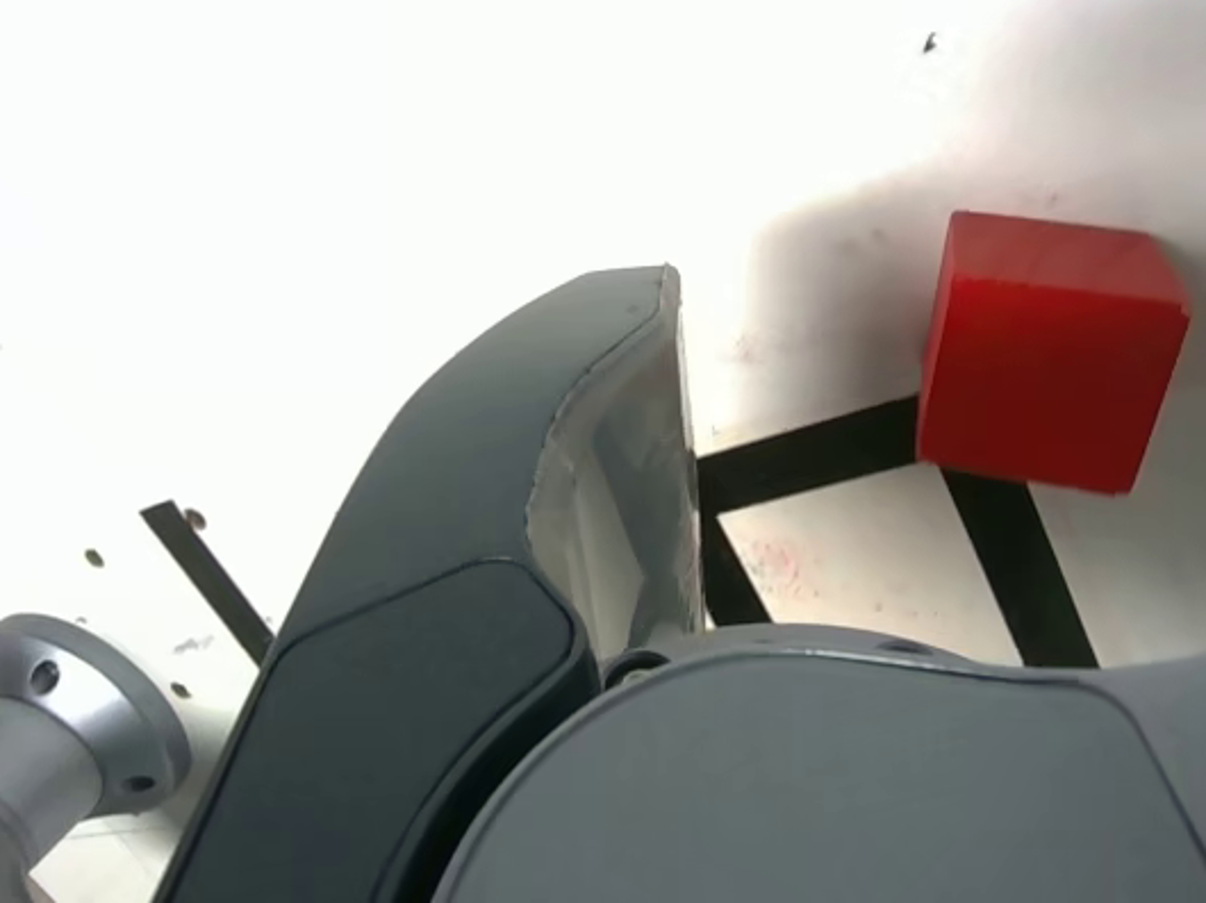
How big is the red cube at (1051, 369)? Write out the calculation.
Real size: about 5.2 cm
Endpoints: (1036, 480), (1073, 225)
Apparent size = sqrt((1073 - 1036)^2 + (480 - 225)^2) = 258 px
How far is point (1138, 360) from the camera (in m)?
0.154
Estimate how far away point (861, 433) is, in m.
0.221
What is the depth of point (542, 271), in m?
0.228
